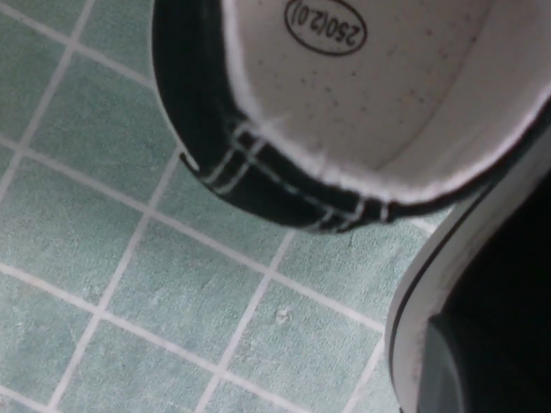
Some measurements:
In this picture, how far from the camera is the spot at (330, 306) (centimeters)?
23.1 cm
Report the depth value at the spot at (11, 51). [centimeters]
20.8 cm
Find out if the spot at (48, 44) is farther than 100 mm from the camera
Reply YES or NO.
YES
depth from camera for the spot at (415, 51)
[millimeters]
135 mm
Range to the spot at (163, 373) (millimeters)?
225 mm
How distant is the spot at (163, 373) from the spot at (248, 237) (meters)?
0.058 m
